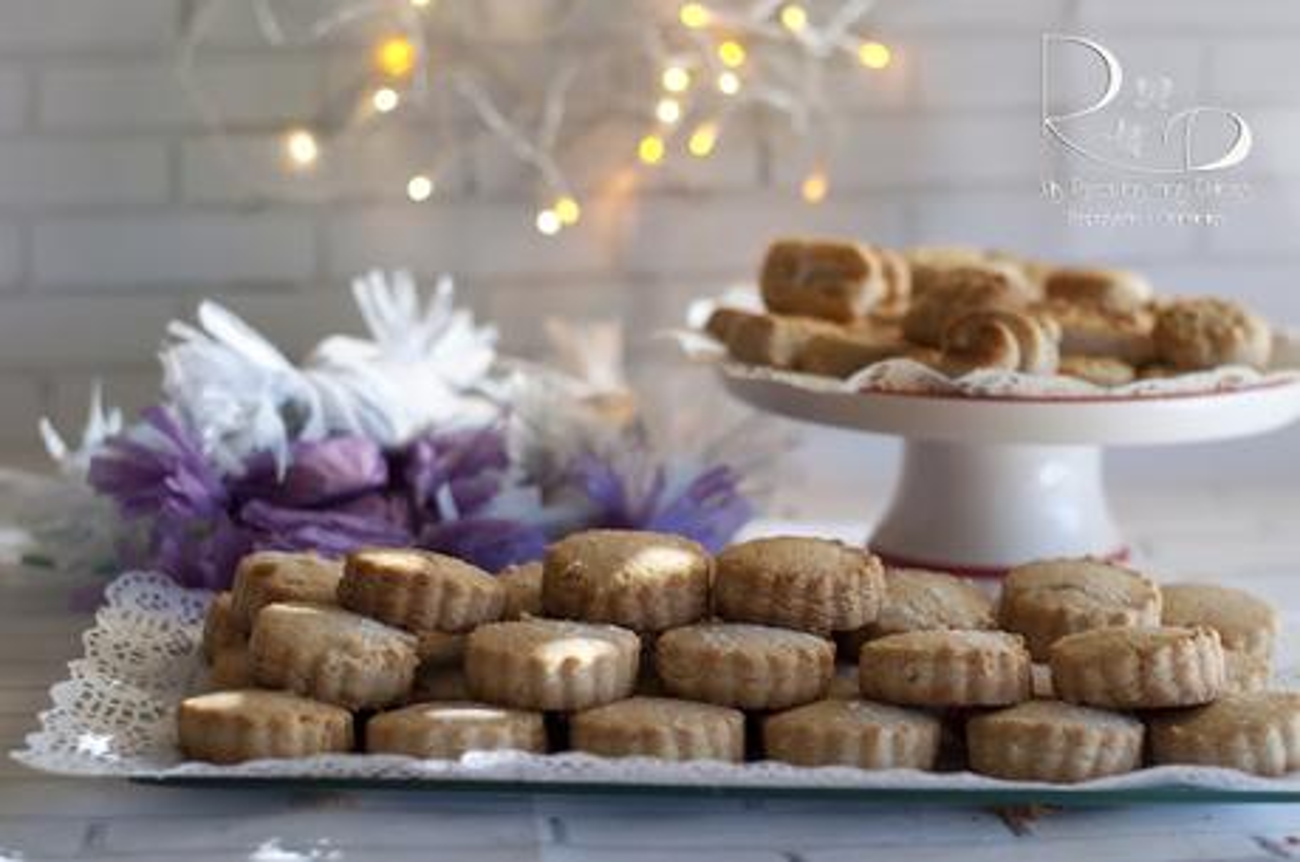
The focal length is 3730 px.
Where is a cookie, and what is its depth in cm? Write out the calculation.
Pixel: (453, 730)
Opposite edges: (365, 733), (544, 730)
Apparent size = √((544 − 365)² + (733 − 730)²) = 179 px
True size ≈ 5.5 cm
Distance from the camera = focal length × true size / apparent size = 3730 × 5.5 / 179 = 114.6 cm
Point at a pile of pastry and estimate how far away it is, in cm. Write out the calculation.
Pixel: (979, 315)
Opposite edges: (719, 309), (1267, 332)
Apparent size = √((1267 − 719)² + (332 − 309)²) = 548 px
True size ≈ 21.1 cm
Distance from the camera = focal length × true size / apparent size = 3730 × 21.1 / 548 = 143.6 cm
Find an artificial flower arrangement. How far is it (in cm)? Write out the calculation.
Pixel: (385, 447)
Opposite edges: (52, 453), (775, 442)
Apparent size = √((775 − 52)² + (453 − 442)²) = 723 px
True size ≈ 27.6 cm
Distance from the camera = focal length × true size / apparent size = 3730 × 27.6 / 723 = 142.4 cm
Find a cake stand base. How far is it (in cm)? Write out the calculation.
Pixel: (996, 507)
Opposite edges: (885, 512), (1106, 501)
Apparent size = √((1106 − 885)² + (512 − 501)²) = 221 px
True size ≈ 8.5 cm
Distance from the camera = focal length × true size / apparent size = 3730 × 8.5 / 221 = 143.5 cm
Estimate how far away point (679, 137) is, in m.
1.612
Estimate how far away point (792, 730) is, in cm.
115.7
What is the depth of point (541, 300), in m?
1.625
